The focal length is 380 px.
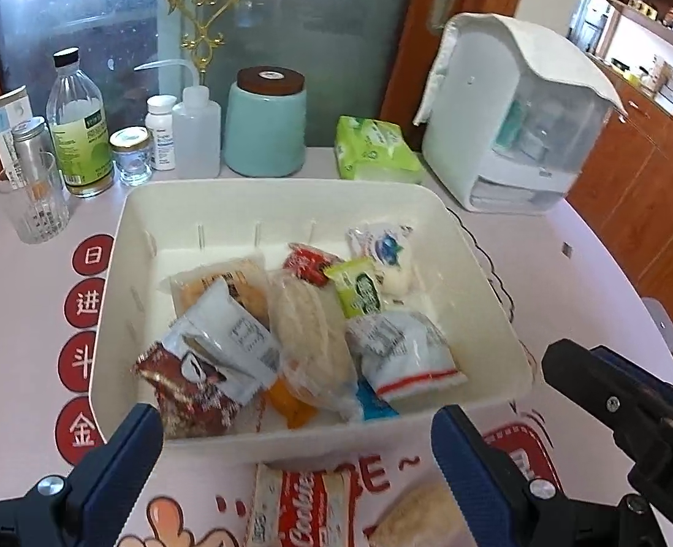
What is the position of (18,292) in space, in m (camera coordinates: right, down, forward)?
(-0.341, 0.012, 0.299)

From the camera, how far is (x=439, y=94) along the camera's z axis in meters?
0.520

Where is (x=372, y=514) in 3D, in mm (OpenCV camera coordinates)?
(33, 185, 249)

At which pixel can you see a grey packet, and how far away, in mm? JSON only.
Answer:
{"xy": [233, 340], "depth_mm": 261}

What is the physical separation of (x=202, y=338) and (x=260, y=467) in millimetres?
105

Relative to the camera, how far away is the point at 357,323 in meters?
0.310

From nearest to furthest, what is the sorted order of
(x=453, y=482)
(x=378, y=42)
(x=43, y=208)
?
(x=453, y=482), (x=43, y=208), (x=378, y=42)

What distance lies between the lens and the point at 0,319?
0.273 m

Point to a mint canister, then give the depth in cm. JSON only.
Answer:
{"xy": [265, 122], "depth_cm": 43.5}

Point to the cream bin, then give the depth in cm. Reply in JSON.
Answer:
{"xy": [474, 312], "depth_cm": 33.5}

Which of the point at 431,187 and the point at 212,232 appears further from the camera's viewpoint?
the point at 431,187

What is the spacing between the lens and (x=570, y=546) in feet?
0.162

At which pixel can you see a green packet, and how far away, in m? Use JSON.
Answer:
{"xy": [359, 292], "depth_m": 0.349}

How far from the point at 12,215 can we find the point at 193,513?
0.376 meters

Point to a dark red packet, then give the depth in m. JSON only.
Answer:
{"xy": [190, 390], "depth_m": 0.234}

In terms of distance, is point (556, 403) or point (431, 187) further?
point (431, 187)

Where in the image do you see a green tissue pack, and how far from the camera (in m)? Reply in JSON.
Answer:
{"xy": [374, 151], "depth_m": 0.474}

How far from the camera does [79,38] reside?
340mm

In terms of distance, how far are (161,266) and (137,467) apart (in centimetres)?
31.4

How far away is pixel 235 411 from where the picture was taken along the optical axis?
0.806 ft

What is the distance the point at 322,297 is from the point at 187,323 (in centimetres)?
11.1

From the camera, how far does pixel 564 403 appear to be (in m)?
0.360

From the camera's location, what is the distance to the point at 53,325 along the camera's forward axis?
288 millimetres
